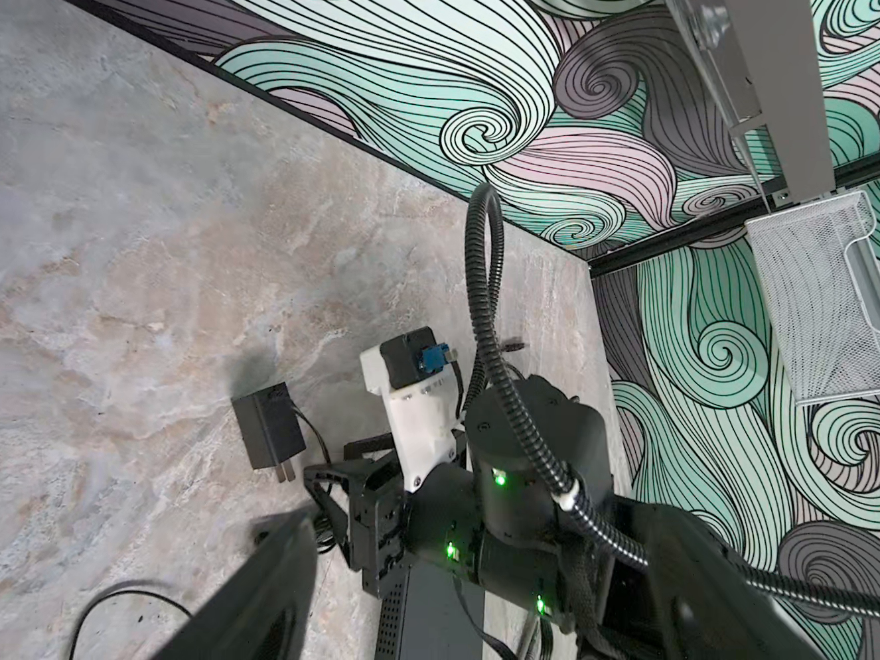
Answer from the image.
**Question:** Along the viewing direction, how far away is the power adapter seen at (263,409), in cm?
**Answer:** 31.0cm.

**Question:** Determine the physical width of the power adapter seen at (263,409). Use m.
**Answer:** 0.038m.

